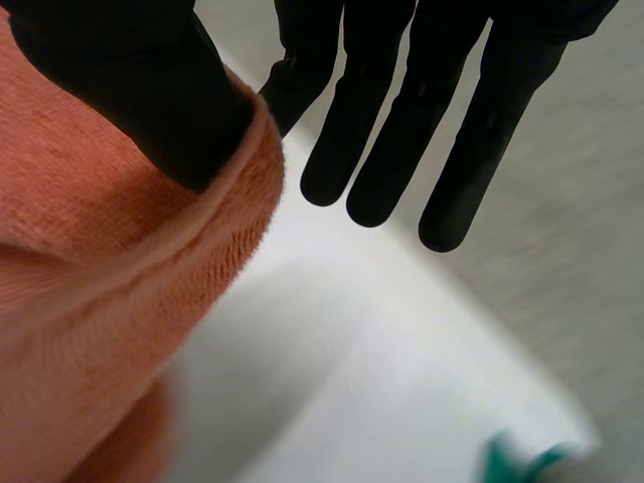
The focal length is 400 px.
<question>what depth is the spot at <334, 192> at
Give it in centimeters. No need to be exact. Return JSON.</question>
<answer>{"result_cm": 14}</answer>
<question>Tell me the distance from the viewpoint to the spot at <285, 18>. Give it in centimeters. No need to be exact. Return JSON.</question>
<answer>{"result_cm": 12}</answer>
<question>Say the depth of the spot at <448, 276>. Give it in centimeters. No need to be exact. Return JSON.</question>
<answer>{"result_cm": 58}</answer>
